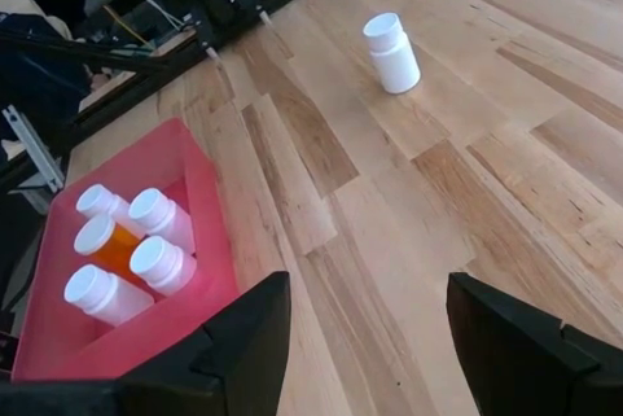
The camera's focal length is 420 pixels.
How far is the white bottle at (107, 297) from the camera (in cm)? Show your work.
Real size ≈ 3.8 cm
Edge pixels: (96, 318), (118, 278)
Size in pixels = √((118 - 96)² + (318 - 278)²) = 46 px
Depth = focal length · real size / size in pixels = 420 · 3.8 / 46 = 34.7 cm
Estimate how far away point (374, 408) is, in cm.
27.1
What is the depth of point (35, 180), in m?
0.758
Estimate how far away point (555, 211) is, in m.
0.295
